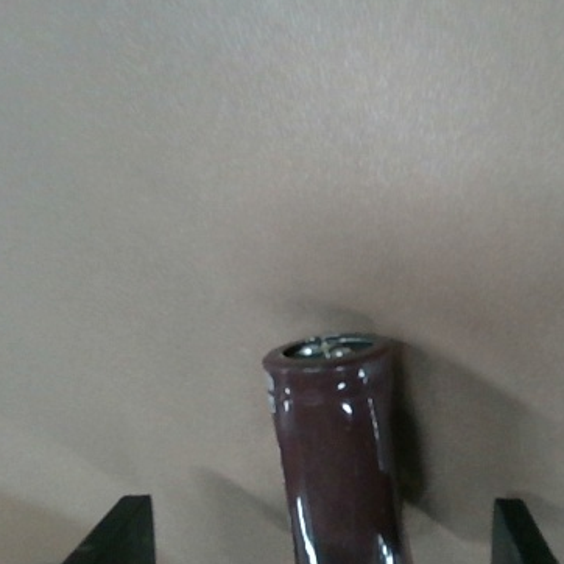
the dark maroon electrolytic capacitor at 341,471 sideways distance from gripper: 0.6 cm to the right
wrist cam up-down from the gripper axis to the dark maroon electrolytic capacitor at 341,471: 3.0 cm up
